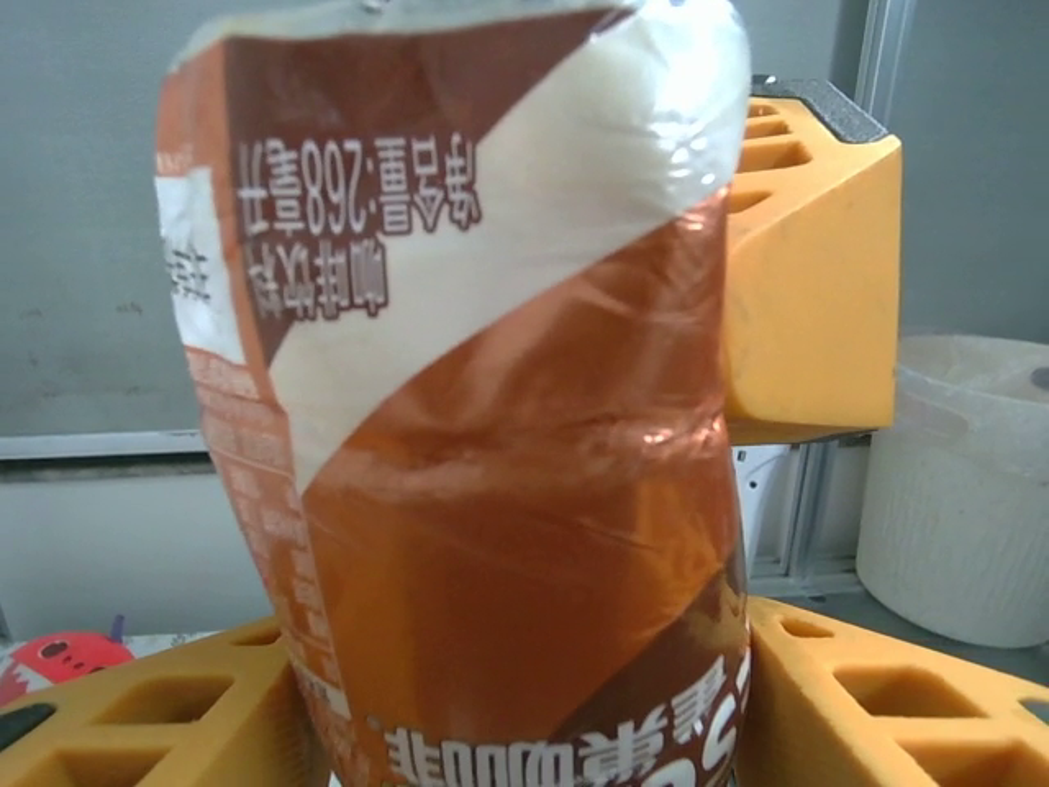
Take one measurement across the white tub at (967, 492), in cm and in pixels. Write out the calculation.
Actual size ~ 36.4 cm
Edges: (952, 335), (952, 638)
Size in the image = 638 - 335 = 303 px
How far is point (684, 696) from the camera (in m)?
0.059
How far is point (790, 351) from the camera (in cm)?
6.0
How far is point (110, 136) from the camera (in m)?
0.671
